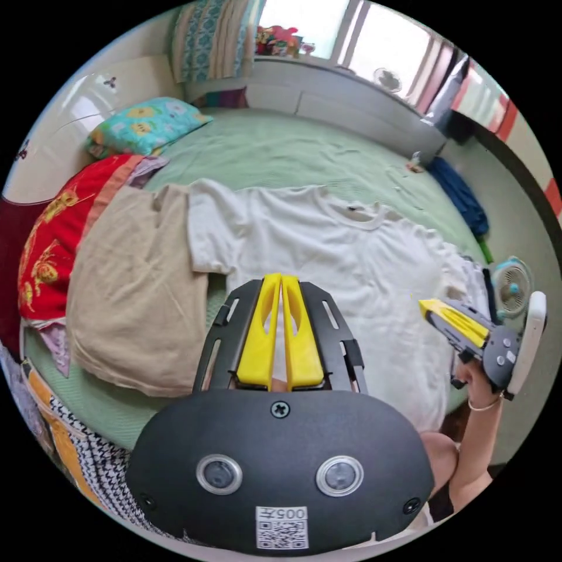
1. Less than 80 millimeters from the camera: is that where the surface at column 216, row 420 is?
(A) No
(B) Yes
B
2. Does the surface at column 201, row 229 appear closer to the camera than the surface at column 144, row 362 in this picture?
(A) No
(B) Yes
A
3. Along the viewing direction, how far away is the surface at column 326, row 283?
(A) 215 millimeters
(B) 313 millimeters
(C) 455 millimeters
B
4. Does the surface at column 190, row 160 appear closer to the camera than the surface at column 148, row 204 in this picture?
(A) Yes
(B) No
B
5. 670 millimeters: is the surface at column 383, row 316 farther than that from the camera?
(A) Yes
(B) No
B
